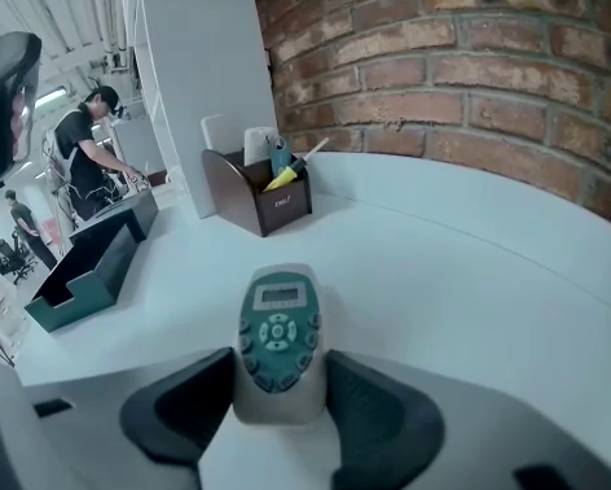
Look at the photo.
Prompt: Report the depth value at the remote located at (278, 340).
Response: 94 mm.

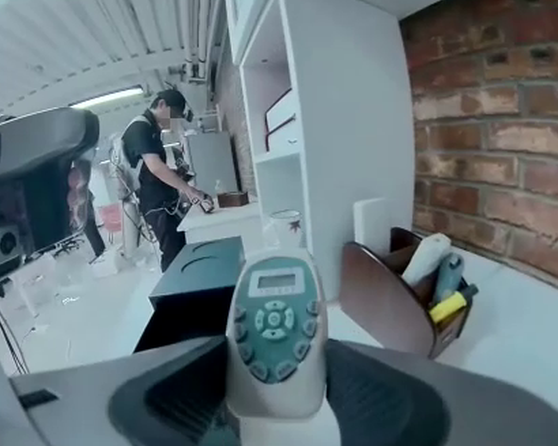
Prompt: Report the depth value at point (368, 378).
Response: 58 mm.

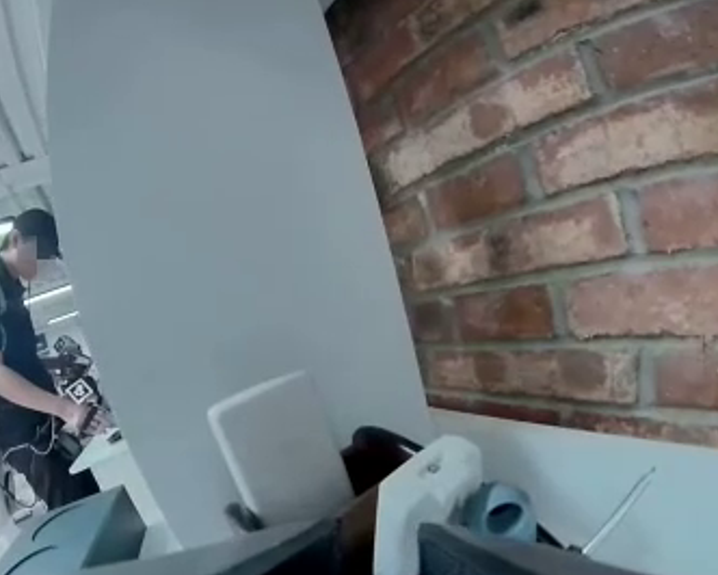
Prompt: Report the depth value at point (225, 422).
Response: 139 mm.

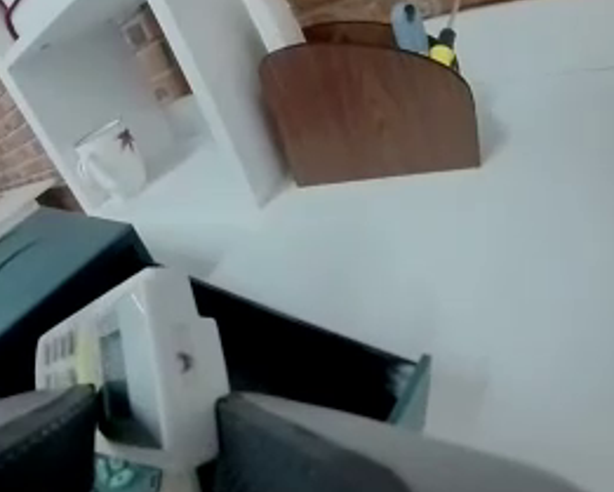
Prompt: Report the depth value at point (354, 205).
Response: 298 mm.

